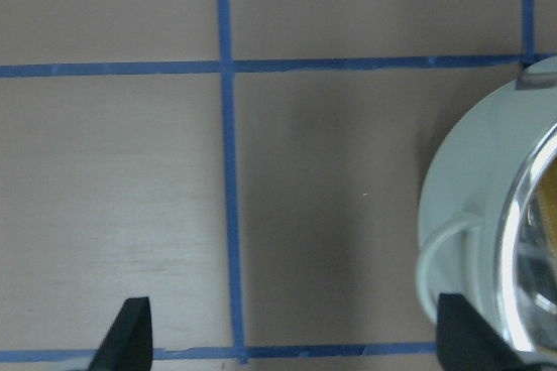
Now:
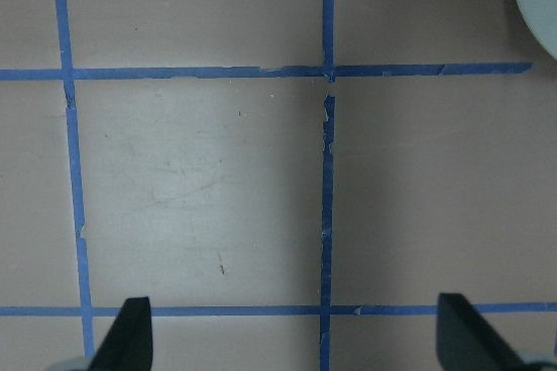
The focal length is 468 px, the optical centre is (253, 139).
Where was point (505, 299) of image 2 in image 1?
out of view
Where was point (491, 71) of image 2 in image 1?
hidden
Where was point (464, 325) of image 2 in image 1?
on the gripper
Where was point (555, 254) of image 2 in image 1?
out of view
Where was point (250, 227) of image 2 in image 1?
out of view
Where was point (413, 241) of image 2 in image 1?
out of view
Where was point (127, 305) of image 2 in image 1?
on the gripper
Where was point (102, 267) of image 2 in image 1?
out of view
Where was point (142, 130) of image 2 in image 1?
out of view
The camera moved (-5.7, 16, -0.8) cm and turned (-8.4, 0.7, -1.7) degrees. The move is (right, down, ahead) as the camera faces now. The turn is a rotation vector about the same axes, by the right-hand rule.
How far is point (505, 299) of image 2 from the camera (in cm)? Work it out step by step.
Match in image 1: out of view, so can't triangulate
Estimated depth ~ 46.6 cm
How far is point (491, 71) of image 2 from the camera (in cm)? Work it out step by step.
Match in image 1: hidden, so can't triangulate
Estimated depth ~ 42.4 cm
